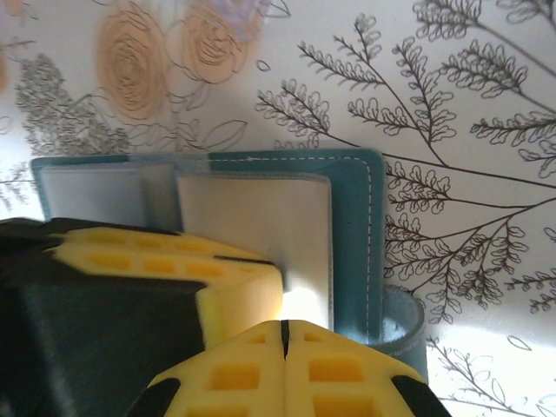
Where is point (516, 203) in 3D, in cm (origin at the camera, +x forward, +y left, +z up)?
(8.1, -5.7, 0.1)

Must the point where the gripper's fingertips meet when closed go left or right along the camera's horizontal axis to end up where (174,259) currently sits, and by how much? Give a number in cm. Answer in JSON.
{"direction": "left", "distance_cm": 3.0}

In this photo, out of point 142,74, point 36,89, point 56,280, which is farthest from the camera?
point 36,89

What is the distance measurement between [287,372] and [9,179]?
0.708 ft

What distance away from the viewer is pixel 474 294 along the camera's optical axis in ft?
0.30

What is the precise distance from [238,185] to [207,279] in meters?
0.04

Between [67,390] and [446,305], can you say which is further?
[446,305]

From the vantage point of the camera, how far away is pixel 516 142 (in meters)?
0.08

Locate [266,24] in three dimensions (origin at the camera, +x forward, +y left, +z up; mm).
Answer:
(98, 4, 53)

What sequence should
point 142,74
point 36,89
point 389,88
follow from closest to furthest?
1. point 389,88
2. point 142,74
3. point 36,89

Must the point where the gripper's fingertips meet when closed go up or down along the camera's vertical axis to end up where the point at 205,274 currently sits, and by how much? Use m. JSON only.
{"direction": "up", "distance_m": 0.018}

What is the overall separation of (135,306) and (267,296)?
0.135 feet

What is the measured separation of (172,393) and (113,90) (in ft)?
0.40

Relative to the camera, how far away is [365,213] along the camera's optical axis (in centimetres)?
9.6

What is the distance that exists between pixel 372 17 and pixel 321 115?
1.08 inches

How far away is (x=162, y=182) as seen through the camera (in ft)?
0.41

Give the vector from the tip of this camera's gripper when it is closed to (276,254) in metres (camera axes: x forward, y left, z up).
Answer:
(0.018, 0.002, 0.020)

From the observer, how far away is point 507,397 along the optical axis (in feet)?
0.31

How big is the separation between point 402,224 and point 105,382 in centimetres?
8.2

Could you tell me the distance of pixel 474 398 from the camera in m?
0.10

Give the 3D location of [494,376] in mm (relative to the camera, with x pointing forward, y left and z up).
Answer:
(95, -61, -48)

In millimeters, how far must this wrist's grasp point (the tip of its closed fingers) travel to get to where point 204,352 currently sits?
28

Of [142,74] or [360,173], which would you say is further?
[142,74]

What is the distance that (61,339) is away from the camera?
65mm

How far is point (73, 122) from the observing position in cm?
15.4

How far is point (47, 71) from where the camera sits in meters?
0.15

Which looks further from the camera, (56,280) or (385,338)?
(385,338)
